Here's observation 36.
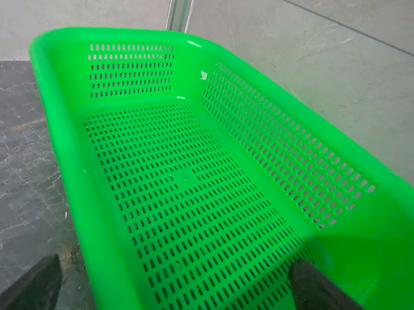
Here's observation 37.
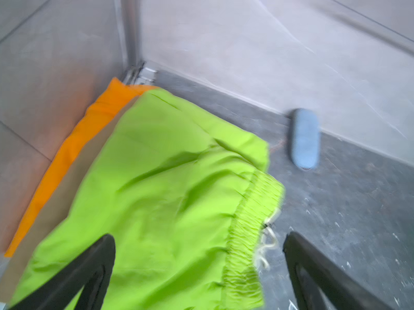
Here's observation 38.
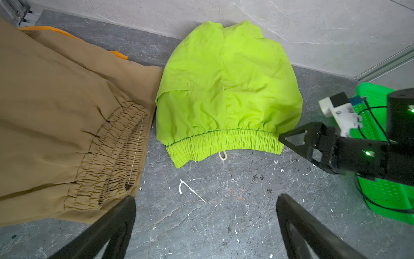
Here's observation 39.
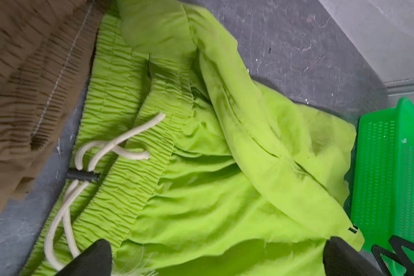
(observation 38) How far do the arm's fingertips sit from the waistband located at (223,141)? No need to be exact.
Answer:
23 centimeters.
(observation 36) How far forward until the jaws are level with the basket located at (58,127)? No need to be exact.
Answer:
8 centimeters.
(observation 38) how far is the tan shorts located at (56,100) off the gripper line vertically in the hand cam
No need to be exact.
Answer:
2 centimeters up.
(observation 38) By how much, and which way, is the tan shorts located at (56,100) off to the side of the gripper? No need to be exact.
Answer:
21 centimeters left.
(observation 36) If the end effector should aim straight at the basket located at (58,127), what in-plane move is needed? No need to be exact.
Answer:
8 centimeters left, 2 centimeters up.
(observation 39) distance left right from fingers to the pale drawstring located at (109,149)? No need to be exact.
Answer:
10 centimeters left.
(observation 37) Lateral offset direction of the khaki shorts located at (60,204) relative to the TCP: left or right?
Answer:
Left.
